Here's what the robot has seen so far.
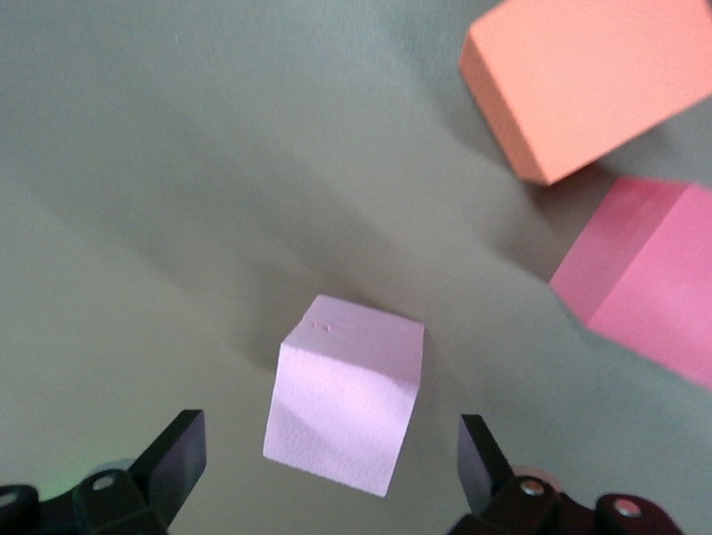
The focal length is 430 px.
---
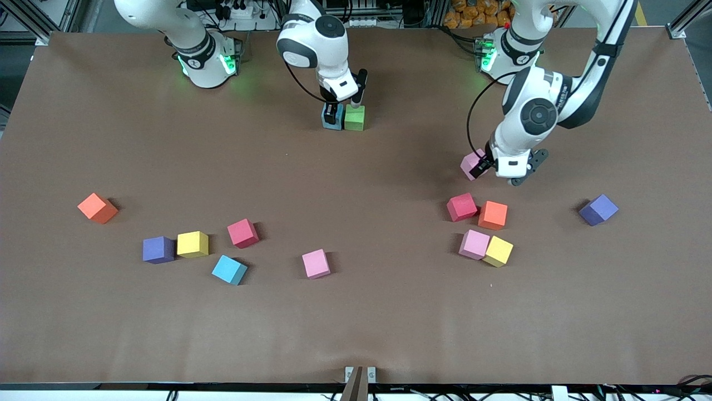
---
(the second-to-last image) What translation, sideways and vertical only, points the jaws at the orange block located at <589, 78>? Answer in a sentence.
Depth aside, aligning with the orange block located at <589, 78> needs a move of 0.09 m right and 0.13 m up.
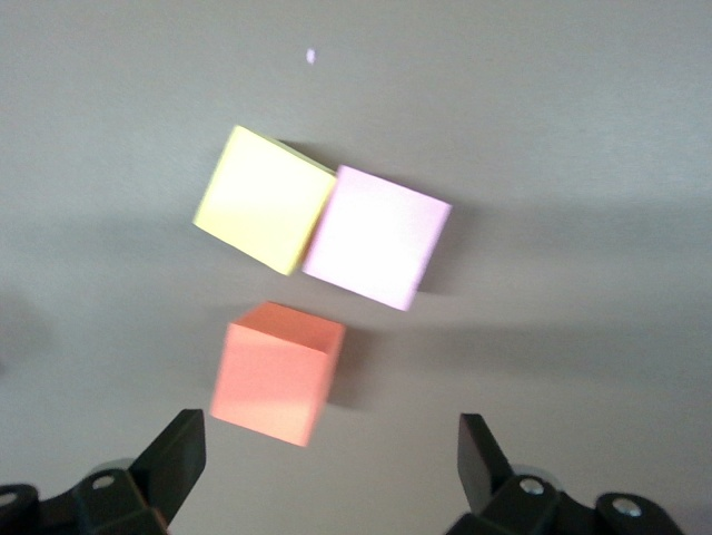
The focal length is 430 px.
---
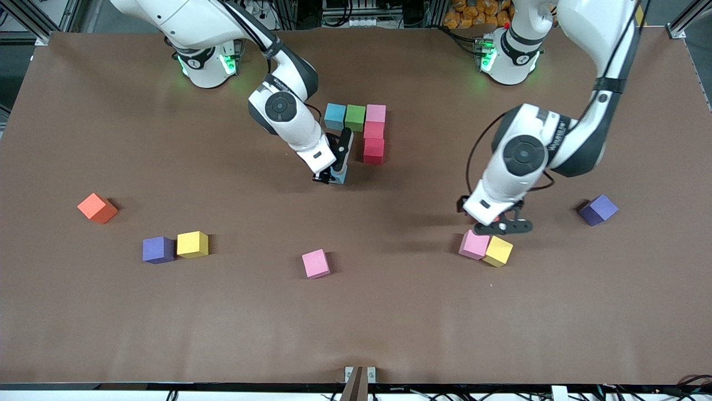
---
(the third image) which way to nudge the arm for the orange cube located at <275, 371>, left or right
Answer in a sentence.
To bring the tool in line with the orange cube located at <275, 371>, nudge it left.
